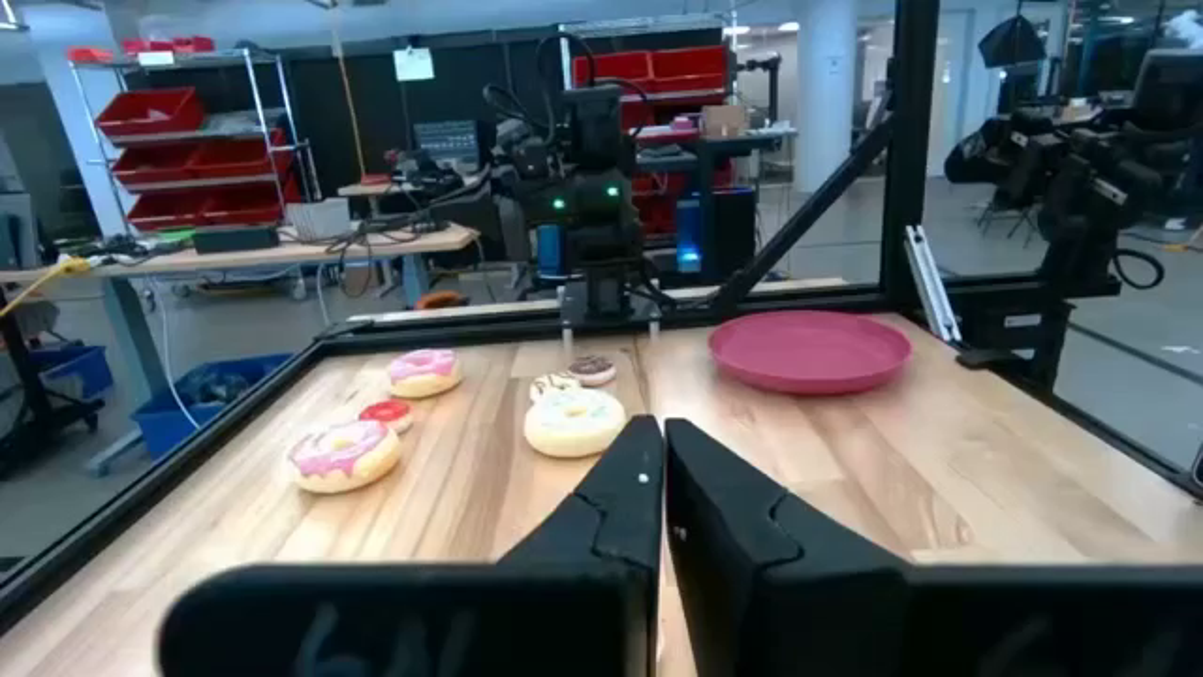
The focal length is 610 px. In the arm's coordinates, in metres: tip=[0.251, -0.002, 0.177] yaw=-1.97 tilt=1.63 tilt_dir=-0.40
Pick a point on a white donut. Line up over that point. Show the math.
White donut: at (578, 416)
Where the gripper would land: below the picture
Gap right in the picture ≈ -0.046 m
Gap up in the picture ≈ 0.374 m
Picture right, in the arm's axes = (cos(yaw), sin(yaw)) = (cos(-1.97), sin(-1.97)) = (-0.389, -0.921)
Picture up, in the arm's axes = (-sin(yaw), cos(yaw)) = (0.921, -0.389)
Move = gap right · picture right + gap up · picture up = -0.046 · (-0.389, -0.921) + 0.374 · (0.921, -0.389) = (0.362, -0.103) m
Target = tip + move = (0.251, -0.002) + (0.362, -0.103) = (0.613, -0.105) m
Distance to move = √(0.362² + (-0.103)²) = 0.376 m
Already lined up (within 0.02 m)? 0.376 ≥ 0.02, so no
